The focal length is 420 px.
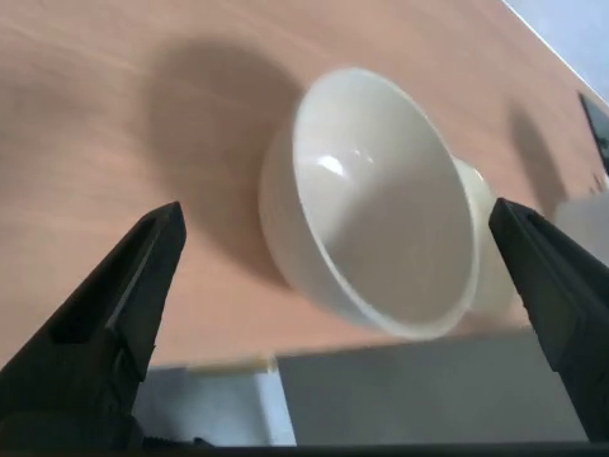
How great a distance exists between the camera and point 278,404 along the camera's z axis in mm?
1064

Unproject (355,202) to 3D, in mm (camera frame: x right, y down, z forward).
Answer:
(32, -16, 257)

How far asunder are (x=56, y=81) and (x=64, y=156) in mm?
33

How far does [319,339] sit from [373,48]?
0.237 metres

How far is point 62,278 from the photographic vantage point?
0.522 ft

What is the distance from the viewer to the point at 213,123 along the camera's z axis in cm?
21.7

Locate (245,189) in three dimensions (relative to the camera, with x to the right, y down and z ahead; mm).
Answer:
(-31, -21, 222)

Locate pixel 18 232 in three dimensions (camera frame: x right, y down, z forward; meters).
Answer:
(-0.104, 0.002, 0.150)

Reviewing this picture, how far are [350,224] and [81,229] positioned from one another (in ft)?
0.486

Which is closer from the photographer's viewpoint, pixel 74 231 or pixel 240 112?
pixel 74 231

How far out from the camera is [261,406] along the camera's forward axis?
3.382 ft

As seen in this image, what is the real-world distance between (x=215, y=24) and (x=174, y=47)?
0.031 m

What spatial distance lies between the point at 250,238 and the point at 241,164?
4.0cm

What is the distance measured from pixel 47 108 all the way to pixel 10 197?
0.040 m

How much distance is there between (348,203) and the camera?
0.255 m

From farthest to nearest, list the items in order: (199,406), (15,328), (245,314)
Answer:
(199,406)
(245,314)
(15,328)

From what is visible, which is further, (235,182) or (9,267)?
(235,182)

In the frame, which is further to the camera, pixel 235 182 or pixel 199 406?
pixel 199 406

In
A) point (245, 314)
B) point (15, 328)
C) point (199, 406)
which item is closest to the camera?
point (15, 328)

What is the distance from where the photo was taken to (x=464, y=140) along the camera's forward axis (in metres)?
0.419

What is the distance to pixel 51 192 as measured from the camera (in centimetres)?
15.8

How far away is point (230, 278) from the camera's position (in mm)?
208

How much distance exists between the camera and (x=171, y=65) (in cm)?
20.9
